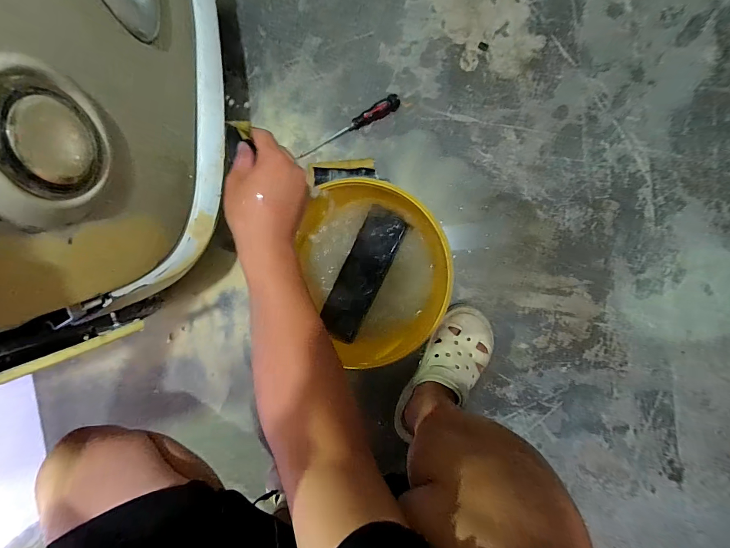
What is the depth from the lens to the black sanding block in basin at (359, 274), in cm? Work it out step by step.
Edges: (392, 211), (332, 337)
True span parallel to the image plane ≈ 22.6 cm
Apparent span = sqrt((392 - 332)^2 + (337 - 211)^2) = 140 px
Focal length ≈ 340 px
Distance from the camera = focal length * true span / apparent span = 340 * 22.6 / 140 = 54.9 cm
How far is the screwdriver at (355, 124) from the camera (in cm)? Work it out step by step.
Edges: (297, 158), (400, 98)
True span parallel to the image plane ≈ 23.7 cm
Apparent span = sqrt((400 - 297)^2 + (158 - 98)^2) = 119 px
Distance from the camera = focal length * true span / apparent span = 340 * 23.7 / 119 = 67.7 cm
